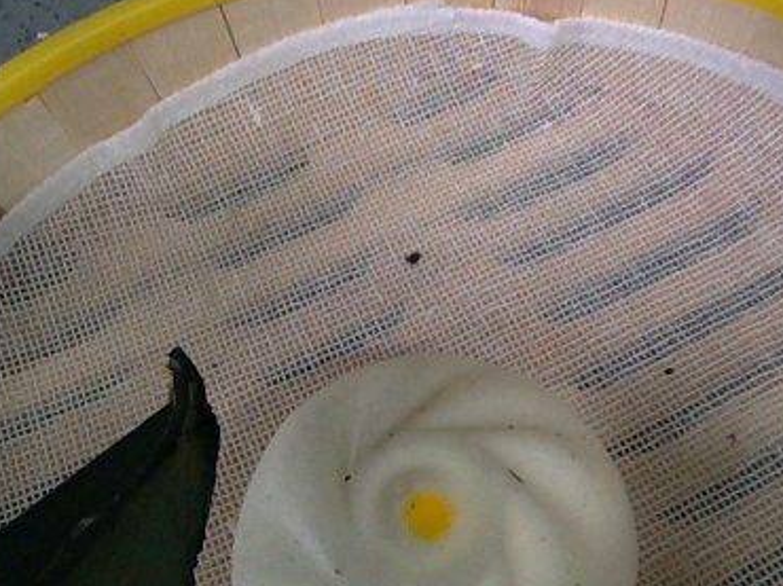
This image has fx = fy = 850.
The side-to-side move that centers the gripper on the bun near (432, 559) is 0.6 inches left.
